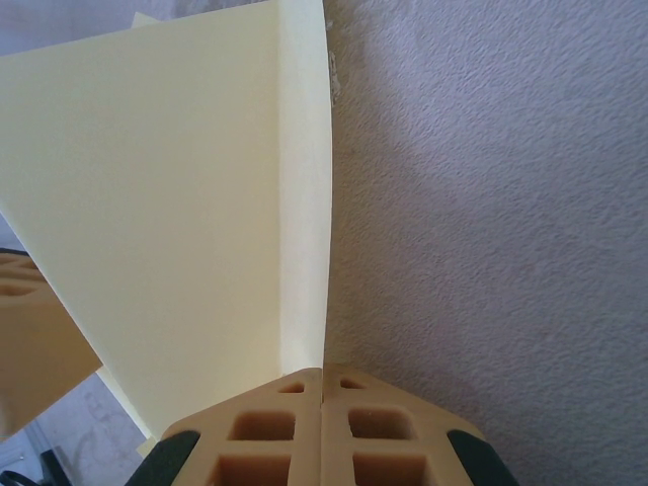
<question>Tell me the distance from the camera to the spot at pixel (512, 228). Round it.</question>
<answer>0.07 metres.</answer>
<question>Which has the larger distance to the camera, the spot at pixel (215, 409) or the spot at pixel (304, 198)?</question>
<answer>The spot at pixel (304, 198).</answer>
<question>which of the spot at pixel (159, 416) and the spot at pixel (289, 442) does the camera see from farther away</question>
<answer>The spot at pixel (159, 416).</answer>
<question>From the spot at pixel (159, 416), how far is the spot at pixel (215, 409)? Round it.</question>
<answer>0.07 metres.</answer>
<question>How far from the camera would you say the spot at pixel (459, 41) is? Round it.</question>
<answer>0.07 metres.</answer>
